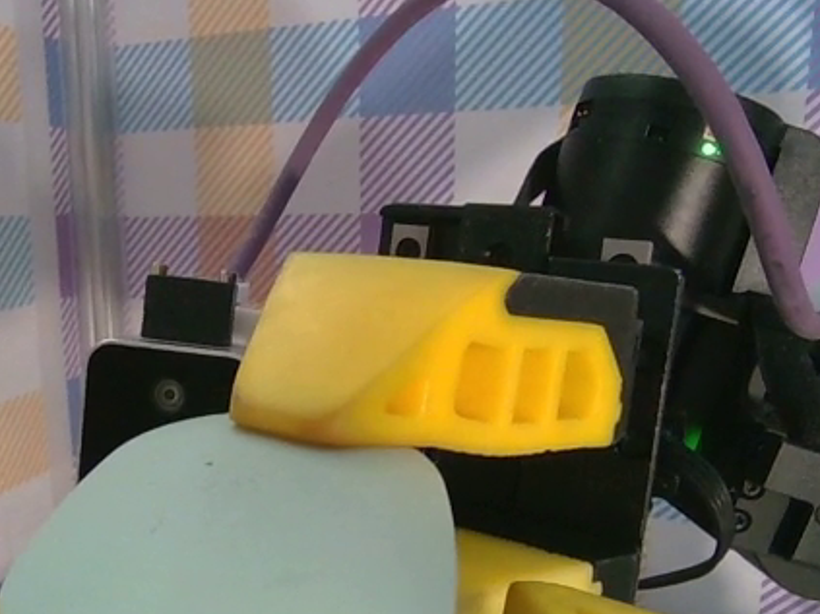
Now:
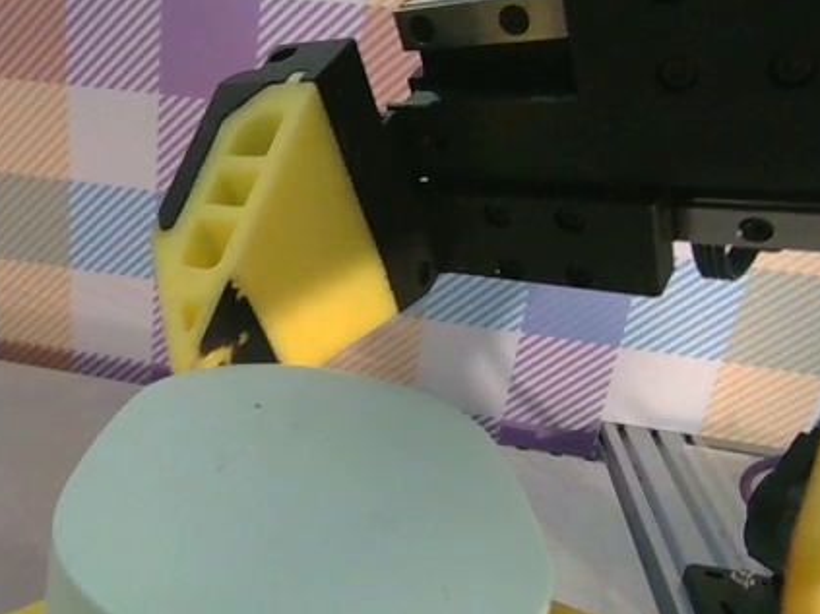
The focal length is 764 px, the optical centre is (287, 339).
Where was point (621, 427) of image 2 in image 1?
out of view
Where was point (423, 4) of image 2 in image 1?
moved
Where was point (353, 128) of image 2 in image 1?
moved
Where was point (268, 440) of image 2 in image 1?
moved
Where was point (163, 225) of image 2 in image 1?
moved
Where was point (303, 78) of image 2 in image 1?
moved
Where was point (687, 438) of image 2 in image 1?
out of view
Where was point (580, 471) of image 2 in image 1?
out of view
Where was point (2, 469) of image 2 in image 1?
out of view
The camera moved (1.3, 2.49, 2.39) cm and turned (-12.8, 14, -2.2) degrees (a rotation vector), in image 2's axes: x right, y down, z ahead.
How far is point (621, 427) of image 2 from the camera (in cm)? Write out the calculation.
In image 1: out of view, so can't triangulate
Depth ≈ 70.6 cm
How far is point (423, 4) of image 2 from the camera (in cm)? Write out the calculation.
In image 1: it moved, so can't triangulate
Depth ≈ 15.1 cm
